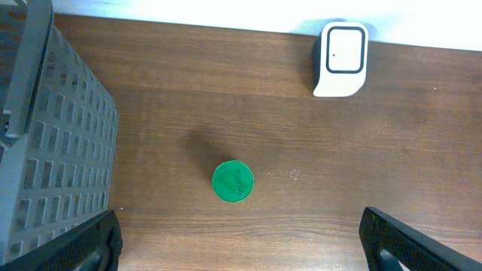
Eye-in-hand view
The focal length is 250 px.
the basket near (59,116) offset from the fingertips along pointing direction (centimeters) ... 16.6
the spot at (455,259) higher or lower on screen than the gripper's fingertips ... lower
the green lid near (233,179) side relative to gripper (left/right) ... left
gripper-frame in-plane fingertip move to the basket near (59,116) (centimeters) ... 19.2 to the left and 2.1 down
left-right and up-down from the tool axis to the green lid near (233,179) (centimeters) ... 1.3 to the left and 15.8 down
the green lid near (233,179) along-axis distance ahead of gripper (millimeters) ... 244
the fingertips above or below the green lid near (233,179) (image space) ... below
